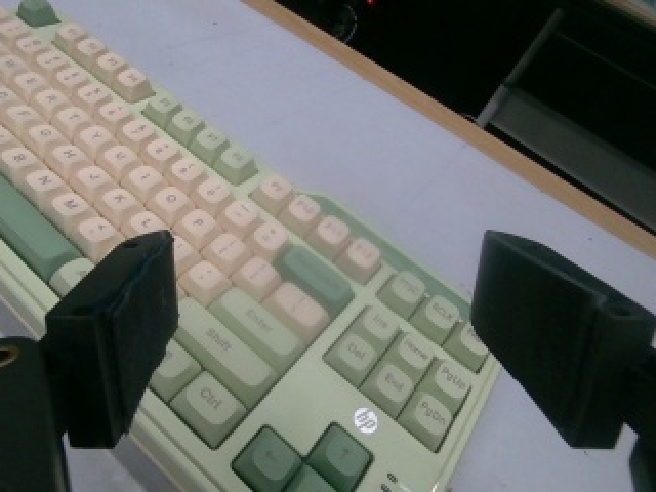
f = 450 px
* **the Ctrl key at (x=206, y=404) width:** 2.2 centimetres
* **camera depth of the Ctrl key at (x=206, y=404):** 15.7 centimetres
* **the keyboard camera depth:** 18.3 centimetres
